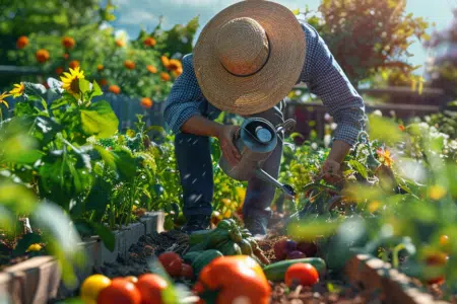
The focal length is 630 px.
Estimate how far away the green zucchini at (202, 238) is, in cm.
222.3
